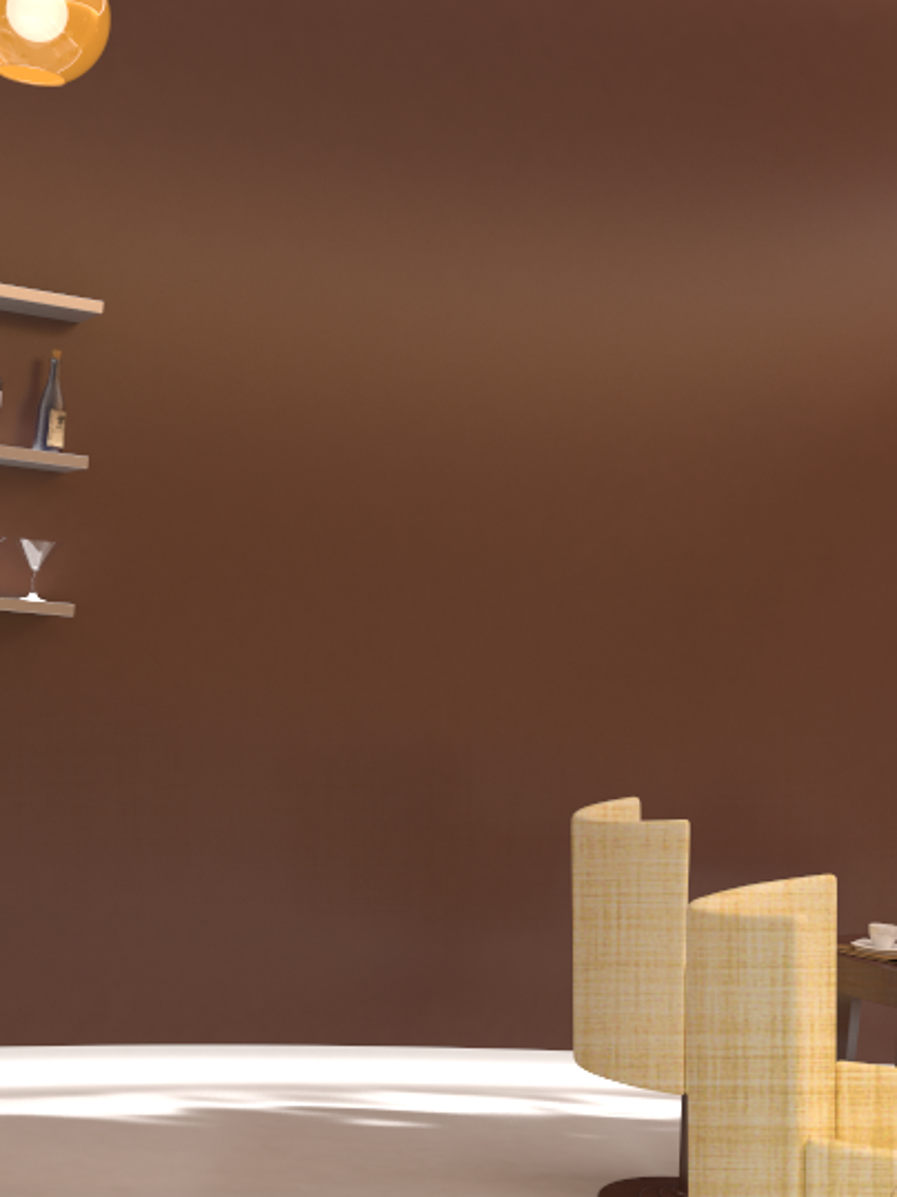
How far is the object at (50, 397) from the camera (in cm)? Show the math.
Endpoints: (57, 351), (48, 451)
True size ≈ 29.1 cm
Size in pixels = √((57 - 48)² + (451 - 351)²) = 100 px
Focal length ≈ 1970 px
Distance = focal length × true size / size in pixels = 1970 × 29.1 / 100 = 573.3 cm
